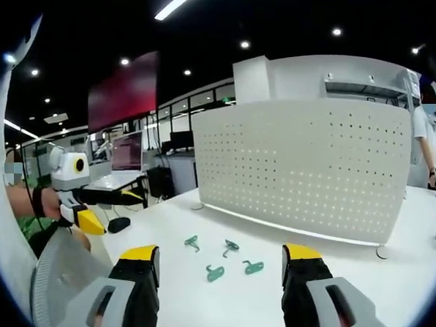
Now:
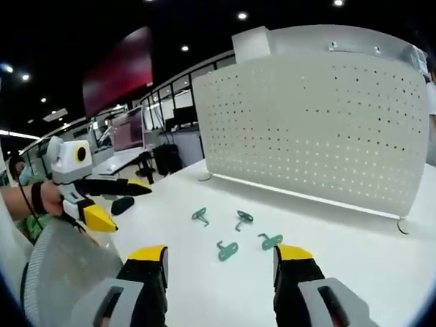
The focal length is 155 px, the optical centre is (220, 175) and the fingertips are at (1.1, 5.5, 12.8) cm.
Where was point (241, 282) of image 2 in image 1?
[226, 300]
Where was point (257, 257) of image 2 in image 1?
[240, 280]
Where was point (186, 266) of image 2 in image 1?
[178, 284]
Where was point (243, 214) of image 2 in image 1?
[230, 243]
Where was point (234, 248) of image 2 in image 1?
[221, 271]
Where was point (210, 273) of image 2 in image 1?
[199, 292]
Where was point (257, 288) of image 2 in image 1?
[241, 308]
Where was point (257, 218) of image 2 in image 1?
[242, 247]
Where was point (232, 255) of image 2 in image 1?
[219, 277]
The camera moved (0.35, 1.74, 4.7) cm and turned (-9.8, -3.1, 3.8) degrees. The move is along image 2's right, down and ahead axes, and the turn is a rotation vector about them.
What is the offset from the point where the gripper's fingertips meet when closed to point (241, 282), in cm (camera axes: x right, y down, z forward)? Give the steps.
Same point in image 1: (226, 300)
Lens distortion: too large to triangulate
Depth ≈ 20.2 cm
Right of the camera ≈ 3.4 cm
Down from the camera ≈ 17.2 cm
From the fingertips = (right, down, depth) - fingertips = (3.4, 17.2, 20.2) - (1.1, 5.5, 12.8) = (2.3, 11.7, 7.4) cm
Is that point where the fingertips would close? no
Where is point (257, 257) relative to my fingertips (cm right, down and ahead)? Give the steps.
Same point in image 1: (240, 280)
Lens distortion: too large to triangulate
Depth ≈ 24.5 cm
Right of the camera ≈ 6.5 cm
Down from the camera ≈ 14.7 cm
From the fingertips = (right, down, depth) - fingertips = (6.5, 14.7, 24.5) - (1.1, 5.5, 12.8) = (5.4, 9.2, 11.7) cm
Is that point where the fingertips would close? no
